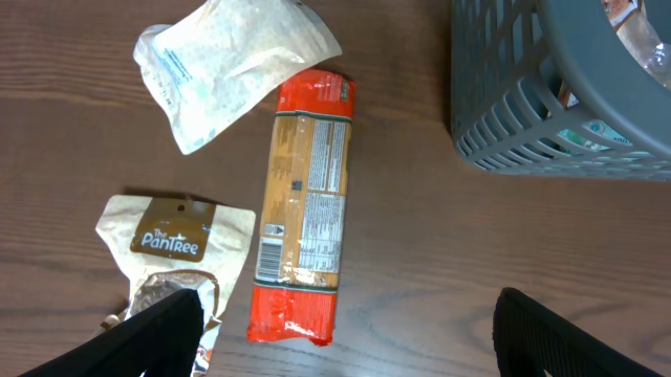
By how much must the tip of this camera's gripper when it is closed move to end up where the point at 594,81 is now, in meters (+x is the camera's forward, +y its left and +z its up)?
(0.017, -0.087, 0.070)

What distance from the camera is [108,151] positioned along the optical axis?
0.394 metres

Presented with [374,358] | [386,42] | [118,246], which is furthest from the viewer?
[386,42]

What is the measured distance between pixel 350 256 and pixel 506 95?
23.4 centimetres

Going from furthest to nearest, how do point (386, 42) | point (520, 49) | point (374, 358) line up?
1. point (386, 42)
2. point (374, 358)
3. point (520, 49)

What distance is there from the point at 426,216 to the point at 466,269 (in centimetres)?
7.2

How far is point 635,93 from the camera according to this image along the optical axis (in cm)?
11.1

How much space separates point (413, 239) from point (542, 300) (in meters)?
0.154

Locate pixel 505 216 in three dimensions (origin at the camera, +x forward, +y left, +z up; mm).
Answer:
(377, -187, -31)

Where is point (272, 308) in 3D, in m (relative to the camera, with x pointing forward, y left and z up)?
(0.342, 0.066, -0.121)

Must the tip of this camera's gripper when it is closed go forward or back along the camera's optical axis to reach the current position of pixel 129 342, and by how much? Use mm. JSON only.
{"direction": "back", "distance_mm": 27}

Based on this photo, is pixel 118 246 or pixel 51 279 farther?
pixel 51 279

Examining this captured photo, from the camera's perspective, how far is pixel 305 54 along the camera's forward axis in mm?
370

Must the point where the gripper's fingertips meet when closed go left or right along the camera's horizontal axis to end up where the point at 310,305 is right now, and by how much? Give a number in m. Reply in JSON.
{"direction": "left", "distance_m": 0.026}

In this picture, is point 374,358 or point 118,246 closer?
point 118,246

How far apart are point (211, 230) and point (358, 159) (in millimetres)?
177

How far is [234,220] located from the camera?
37.5 cm

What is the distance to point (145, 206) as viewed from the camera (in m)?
0.359

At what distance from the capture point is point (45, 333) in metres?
0.373

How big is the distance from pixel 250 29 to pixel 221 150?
135 mm

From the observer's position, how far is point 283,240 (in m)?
0.349

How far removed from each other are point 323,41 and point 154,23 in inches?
8.35

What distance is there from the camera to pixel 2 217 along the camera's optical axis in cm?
38.8

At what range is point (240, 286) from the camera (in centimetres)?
37.4

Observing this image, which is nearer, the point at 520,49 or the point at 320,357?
the point at 520,49

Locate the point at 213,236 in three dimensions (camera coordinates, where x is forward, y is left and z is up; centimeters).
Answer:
(36.0, 13.2, -5.0)

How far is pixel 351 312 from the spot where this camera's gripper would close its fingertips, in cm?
29.2
